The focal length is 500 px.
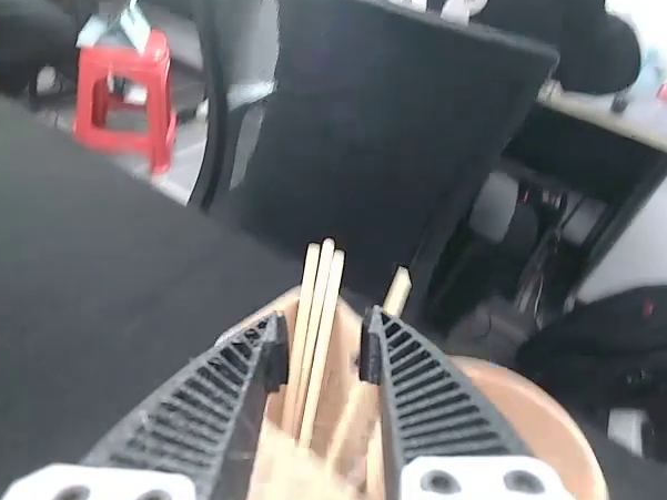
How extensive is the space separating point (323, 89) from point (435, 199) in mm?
207

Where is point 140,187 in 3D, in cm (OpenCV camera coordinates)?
(-21.1, -6.8, 54.5)

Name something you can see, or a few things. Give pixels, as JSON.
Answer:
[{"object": "upright wooden chopsticks", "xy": [320, 298]}]

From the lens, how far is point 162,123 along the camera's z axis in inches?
61.11

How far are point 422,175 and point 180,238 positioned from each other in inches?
13.00

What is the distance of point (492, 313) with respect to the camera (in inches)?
62.99

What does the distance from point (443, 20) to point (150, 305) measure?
1.372ft

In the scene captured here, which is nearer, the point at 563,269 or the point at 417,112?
the point at 417,112

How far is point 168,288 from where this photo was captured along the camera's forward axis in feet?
1.435

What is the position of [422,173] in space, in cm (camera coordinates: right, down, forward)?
(11.7, -10.1, 66.2)

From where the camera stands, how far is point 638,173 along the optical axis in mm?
1514

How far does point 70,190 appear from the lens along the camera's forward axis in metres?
0.519

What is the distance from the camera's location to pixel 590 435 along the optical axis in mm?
408

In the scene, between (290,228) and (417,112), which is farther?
(290,228)

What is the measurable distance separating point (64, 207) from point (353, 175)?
14.29 inches

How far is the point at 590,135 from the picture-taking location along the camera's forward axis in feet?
4.814

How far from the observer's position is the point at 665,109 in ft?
4.611

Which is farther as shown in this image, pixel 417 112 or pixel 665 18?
pixel 665 18
